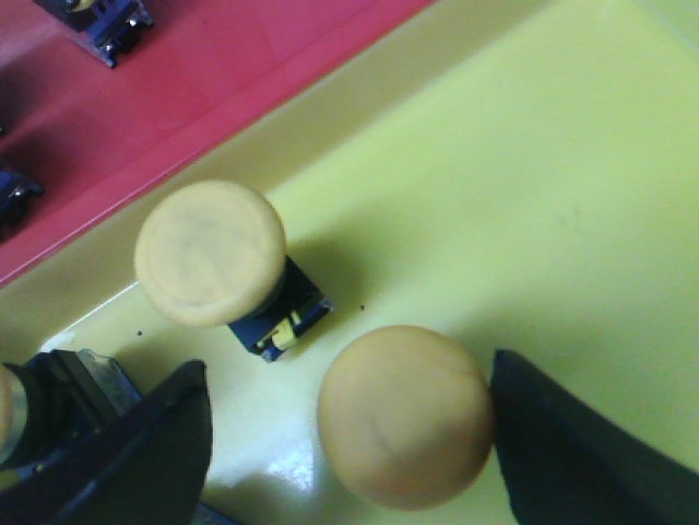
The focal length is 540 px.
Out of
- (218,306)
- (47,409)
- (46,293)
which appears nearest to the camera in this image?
(218,306)

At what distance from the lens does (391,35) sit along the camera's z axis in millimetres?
200

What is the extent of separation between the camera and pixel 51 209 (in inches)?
9.04

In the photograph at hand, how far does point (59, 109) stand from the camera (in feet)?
0.81

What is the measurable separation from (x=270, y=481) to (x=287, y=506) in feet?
0.03

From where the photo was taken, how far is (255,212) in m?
0.14

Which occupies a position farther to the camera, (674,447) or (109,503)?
(674,447)

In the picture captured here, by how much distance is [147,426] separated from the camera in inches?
3.37

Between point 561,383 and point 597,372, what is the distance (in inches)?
0.49

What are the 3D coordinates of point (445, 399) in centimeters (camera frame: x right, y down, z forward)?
(2.1, 3.2, 11.6)

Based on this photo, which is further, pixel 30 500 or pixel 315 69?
pixel 315 69

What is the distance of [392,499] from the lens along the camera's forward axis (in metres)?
0.11

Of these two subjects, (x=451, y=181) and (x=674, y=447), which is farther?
(x=451, y=181)

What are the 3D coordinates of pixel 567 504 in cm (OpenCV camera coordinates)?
(3.3, 3.8, 8.2)

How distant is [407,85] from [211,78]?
3.45 inches

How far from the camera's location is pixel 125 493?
7.5cm

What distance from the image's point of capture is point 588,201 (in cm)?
20.1

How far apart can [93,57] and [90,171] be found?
60 millimetres

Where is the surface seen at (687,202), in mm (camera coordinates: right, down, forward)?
(123, -17, 196)

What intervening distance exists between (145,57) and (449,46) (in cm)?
13.7

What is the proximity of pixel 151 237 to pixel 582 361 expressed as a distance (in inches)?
5.67

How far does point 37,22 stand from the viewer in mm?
264

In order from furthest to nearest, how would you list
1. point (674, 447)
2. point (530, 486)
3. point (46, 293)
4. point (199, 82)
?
point (199, 82)
point (46, 293)
point (674, 447)
point (530, 486)
